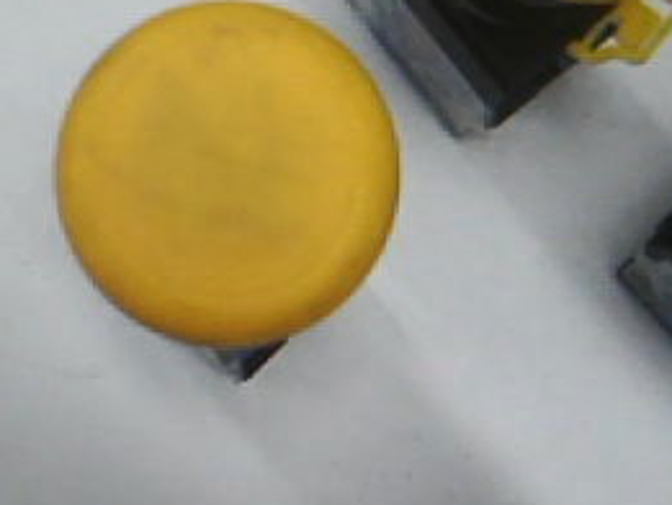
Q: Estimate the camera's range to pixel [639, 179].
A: 21.9 centimeters
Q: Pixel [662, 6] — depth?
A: 22.4 centimeters
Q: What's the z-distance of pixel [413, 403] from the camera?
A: 21.0 centimeters
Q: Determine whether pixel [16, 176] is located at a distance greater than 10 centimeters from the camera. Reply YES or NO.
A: YES
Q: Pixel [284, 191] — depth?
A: 13.6 centimeters
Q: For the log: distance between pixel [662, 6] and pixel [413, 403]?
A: 8.1 centimeters
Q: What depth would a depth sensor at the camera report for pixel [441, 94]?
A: 20.8 centimeters
